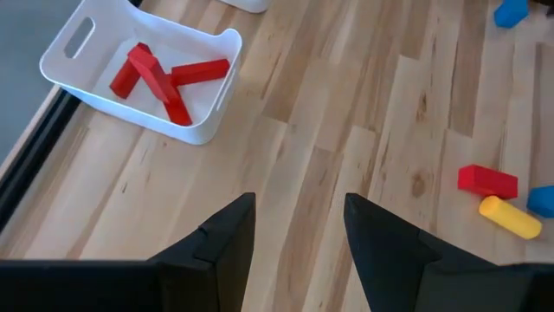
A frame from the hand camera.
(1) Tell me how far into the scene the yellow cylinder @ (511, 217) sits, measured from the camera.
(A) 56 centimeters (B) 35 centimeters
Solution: B
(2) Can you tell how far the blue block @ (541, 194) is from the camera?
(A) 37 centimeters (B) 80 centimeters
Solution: A
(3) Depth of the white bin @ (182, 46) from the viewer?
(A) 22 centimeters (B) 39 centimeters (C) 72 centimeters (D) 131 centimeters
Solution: B
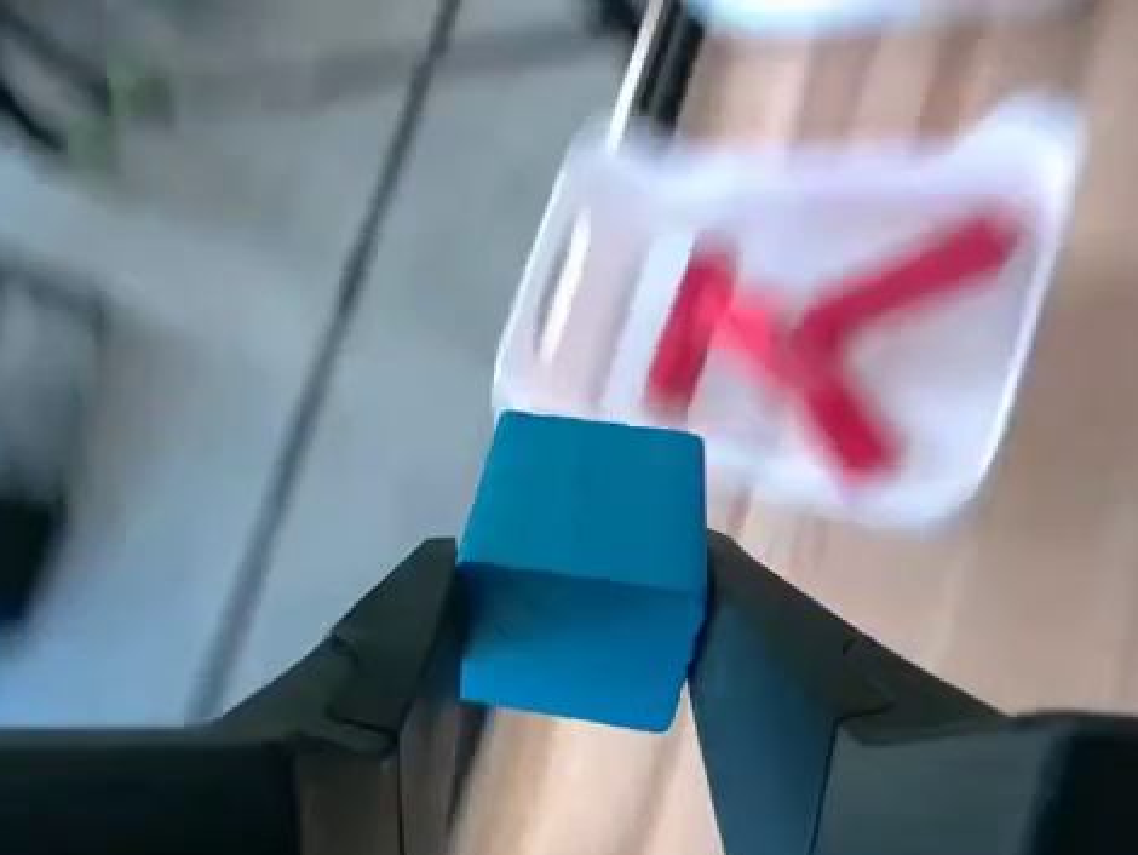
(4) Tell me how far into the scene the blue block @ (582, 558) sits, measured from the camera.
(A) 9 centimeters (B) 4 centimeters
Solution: A
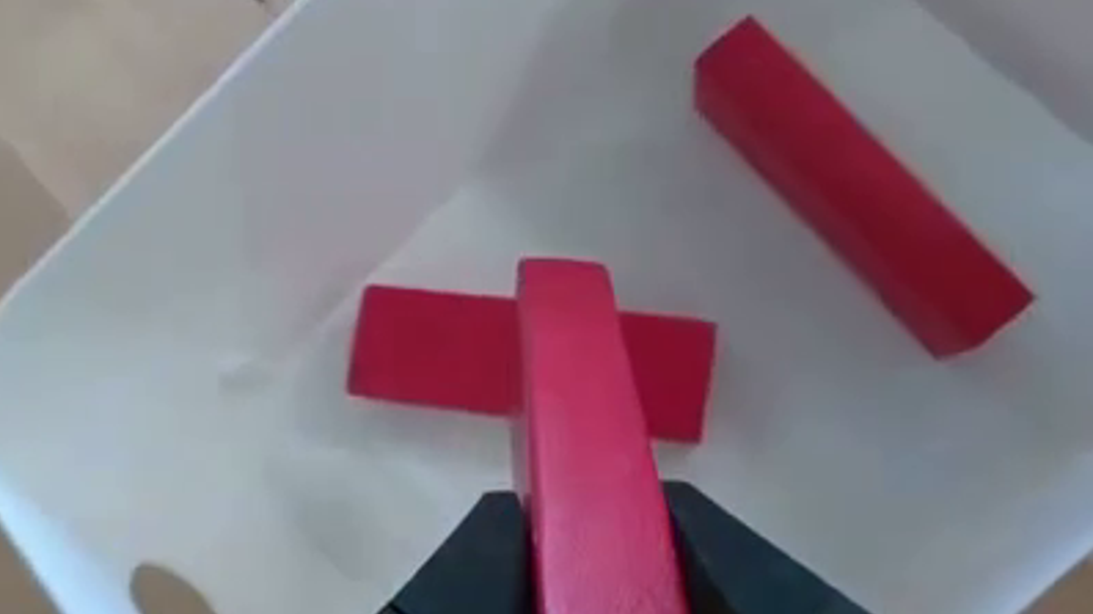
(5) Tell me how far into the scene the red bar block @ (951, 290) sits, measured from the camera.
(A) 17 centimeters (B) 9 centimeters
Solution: A
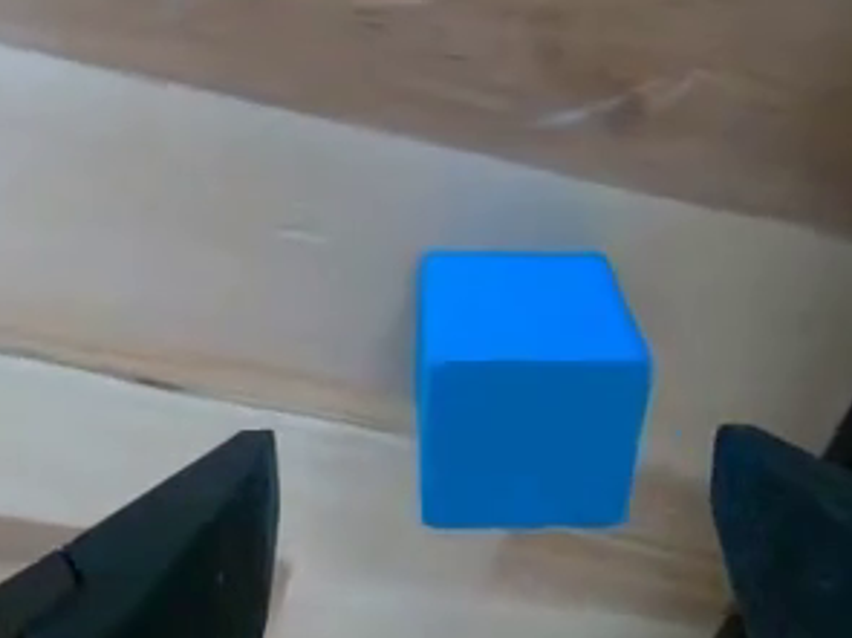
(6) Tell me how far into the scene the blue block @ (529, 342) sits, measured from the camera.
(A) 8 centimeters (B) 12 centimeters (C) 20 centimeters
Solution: B
